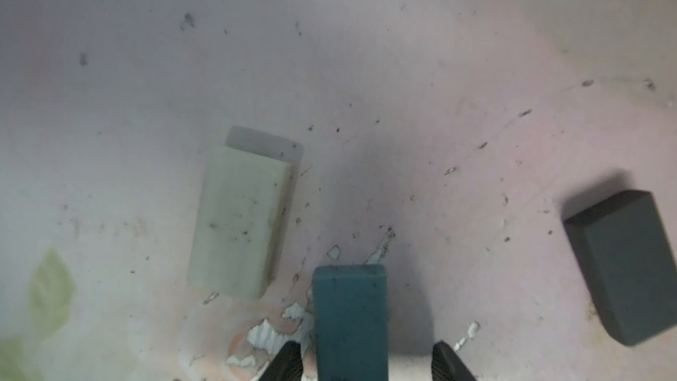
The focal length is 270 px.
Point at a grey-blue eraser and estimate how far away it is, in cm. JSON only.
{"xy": [350, 289], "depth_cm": 9.0}
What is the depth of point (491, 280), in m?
0.100
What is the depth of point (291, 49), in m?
0.091
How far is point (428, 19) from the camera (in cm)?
9.0
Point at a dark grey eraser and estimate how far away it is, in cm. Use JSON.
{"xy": [618, 241], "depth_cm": 9.0}
